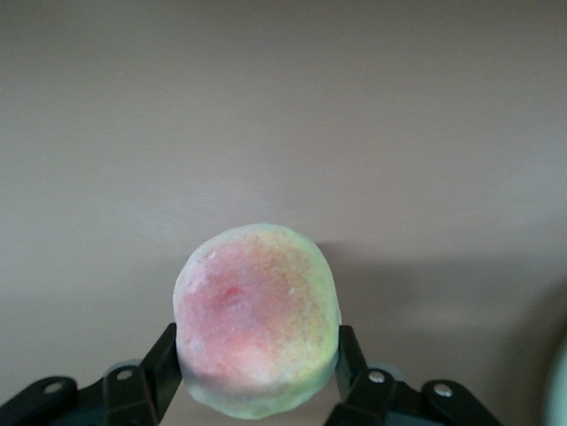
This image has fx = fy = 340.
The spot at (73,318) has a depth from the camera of 25.3 centimetres.
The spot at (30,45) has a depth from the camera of 28.0 centimetres.
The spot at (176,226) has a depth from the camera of 25.4 centimetres.
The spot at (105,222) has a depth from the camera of 25.9 centimetres.
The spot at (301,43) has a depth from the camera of 26.0 centimetres.
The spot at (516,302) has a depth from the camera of 22.7 centimetres.
